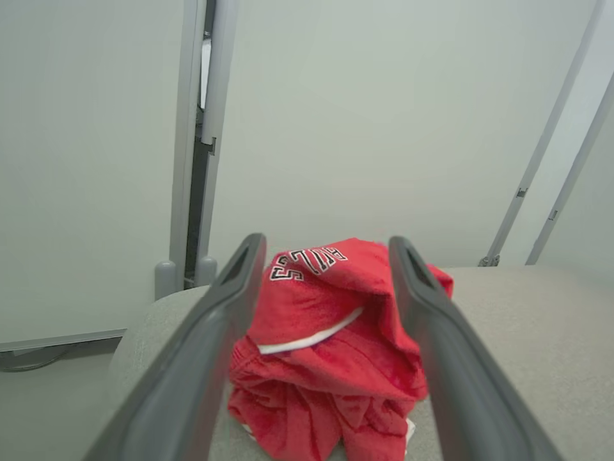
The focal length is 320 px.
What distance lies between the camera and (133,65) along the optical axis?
497 millimetres

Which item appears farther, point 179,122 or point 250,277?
point 179,122

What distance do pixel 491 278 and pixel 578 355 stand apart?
0.694ft

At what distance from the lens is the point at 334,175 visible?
0.740 meters

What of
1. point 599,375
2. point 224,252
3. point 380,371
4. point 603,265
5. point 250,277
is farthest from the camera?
point 603,265

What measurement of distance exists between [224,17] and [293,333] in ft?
1.793

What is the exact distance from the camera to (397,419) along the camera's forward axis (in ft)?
0.721

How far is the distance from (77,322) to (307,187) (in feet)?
1.776

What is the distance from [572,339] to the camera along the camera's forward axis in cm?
42.2

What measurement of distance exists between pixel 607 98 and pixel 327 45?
35.81 inches

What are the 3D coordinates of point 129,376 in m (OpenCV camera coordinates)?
(-0.172, 0.142, 0.311)

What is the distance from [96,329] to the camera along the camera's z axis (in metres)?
0.661

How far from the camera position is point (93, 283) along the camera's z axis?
61.7 centimetres

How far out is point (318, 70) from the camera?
2.021 feet

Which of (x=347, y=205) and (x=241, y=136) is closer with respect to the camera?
(x=241, y=136)

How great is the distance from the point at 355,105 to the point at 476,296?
1.511 feet

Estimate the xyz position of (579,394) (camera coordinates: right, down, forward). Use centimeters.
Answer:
(30.9, 18.7, 32.3)

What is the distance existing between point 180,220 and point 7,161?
0.881ft

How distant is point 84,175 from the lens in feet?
1.753

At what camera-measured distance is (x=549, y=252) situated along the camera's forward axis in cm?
102.8

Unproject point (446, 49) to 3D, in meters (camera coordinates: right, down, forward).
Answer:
(0.331, -0.431, 0.709)

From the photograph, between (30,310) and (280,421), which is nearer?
(280,421)

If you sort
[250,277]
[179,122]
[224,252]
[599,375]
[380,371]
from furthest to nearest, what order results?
[224,252] → [179,122] → [599,375] → [380,371] → [250,277]
